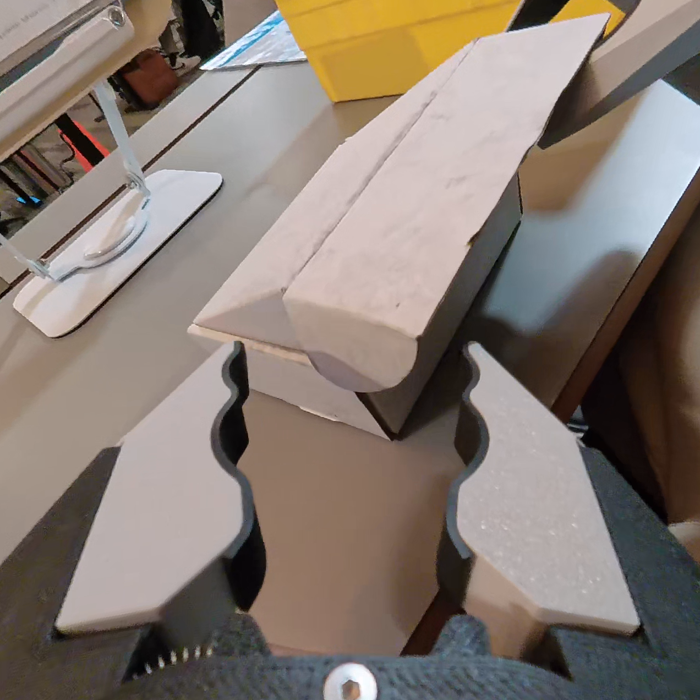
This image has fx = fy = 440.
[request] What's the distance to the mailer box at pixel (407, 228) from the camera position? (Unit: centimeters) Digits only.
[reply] 14.8
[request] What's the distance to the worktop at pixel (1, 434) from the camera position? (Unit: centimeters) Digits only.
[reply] 33.5
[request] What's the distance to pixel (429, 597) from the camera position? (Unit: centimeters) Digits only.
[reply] 15.1
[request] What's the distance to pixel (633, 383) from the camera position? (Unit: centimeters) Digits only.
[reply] 28.7
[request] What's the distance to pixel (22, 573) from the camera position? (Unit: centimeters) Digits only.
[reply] 6.5
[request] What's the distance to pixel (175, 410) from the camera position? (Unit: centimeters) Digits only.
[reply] 10.1
